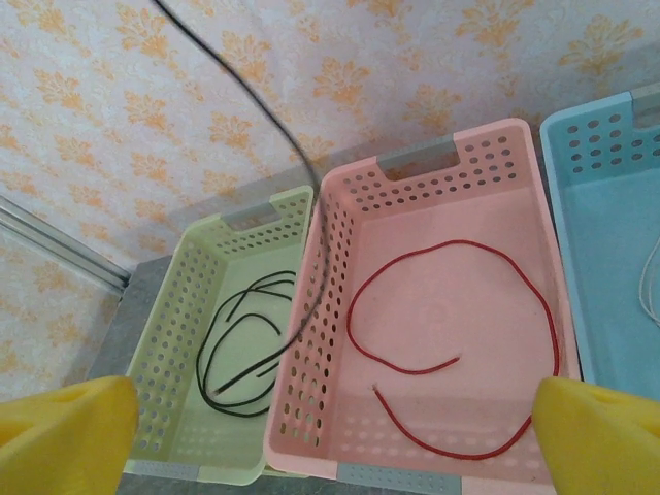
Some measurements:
my fingertips and the green basket at <170, 341>: how far apart (millimeters)? Just the number.
Answer:
439
How much reach is still needed along the approach axis to get level with the pink basket at <433, 175> (millimeters)? Just the number.
Answer:
336
How much left-right adjustment before the fingers are lined up with the blue basket at <588, 144> (millimeters)? Just the number. Count right as positive.
Answer:
+217
left or right of the gripper, the pink basket at <433, 175>?
Answer:
right
Range to the blue basket at <588, 144> (millimeters)? Just the number.
Answer:
342
